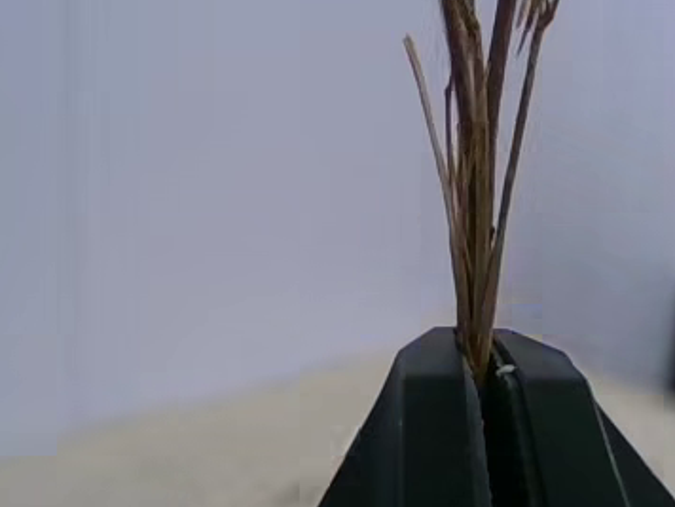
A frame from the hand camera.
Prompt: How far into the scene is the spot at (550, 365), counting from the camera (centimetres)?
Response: Around 7.7 centimetres.

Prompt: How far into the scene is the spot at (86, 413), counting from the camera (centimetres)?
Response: Around 64.6 centimetres.

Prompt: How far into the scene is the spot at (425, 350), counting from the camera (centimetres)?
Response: Around 8.2 centimetres.

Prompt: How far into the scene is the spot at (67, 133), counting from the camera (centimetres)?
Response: Around 58.3 centimetres.

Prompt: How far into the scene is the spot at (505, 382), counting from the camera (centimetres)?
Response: Around 7.5 centimetres.

